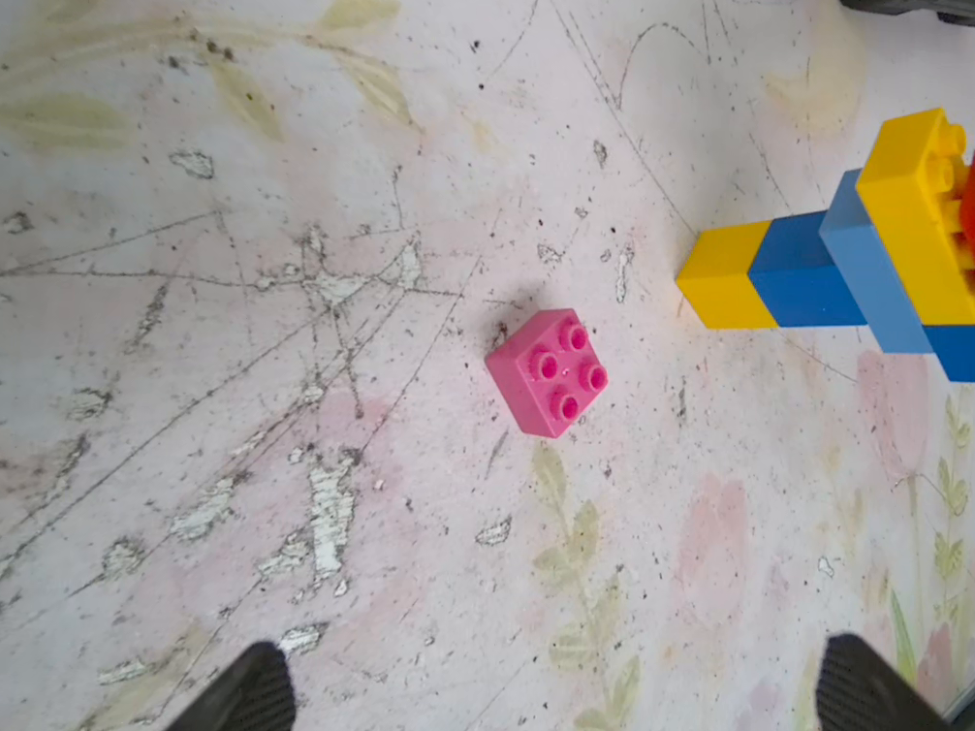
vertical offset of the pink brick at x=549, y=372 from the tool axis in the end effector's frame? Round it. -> 0.03 metres down
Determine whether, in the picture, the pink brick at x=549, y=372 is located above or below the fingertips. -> Above
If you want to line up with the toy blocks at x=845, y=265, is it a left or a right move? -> Right
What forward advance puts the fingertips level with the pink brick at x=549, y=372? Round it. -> 0.13 metres
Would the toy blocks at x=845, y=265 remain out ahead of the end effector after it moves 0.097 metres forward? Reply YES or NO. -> YES
